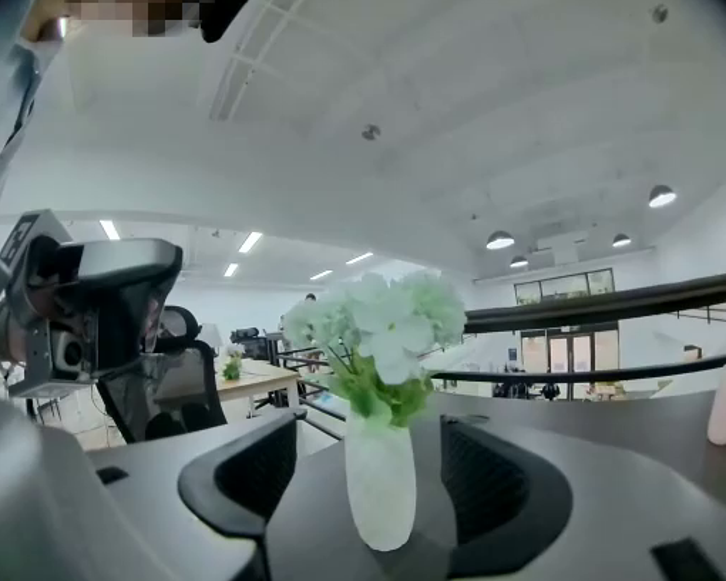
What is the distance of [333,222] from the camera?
2.963 metres

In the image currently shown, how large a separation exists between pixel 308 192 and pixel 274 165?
21.49 inches

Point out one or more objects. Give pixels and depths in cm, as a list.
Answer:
- vase (379, 484): 15.5 cm

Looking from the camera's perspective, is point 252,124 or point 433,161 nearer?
point 252,124

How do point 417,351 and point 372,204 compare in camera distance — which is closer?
point 417,351

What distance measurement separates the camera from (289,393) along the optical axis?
1182mm

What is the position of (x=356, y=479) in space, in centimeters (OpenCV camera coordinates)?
(-0.7, 18.3, 16.4)

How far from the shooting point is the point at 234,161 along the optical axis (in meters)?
2.043

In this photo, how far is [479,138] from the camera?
2740mm

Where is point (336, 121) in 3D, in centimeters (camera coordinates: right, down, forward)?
(-34.4, -223.2, 247.5)

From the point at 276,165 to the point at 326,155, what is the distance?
0.815 m

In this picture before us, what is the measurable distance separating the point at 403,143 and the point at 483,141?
4.154 feet

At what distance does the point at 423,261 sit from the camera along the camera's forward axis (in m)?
4.493

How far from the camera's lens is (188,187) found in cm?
173.8

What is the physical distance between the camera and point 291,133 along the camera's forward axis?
2482 mm

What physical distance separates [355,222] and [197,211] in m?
2.098

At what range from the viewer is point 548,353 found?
5.769 metres

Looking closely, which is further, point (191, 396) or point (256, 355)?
point (256, 355)
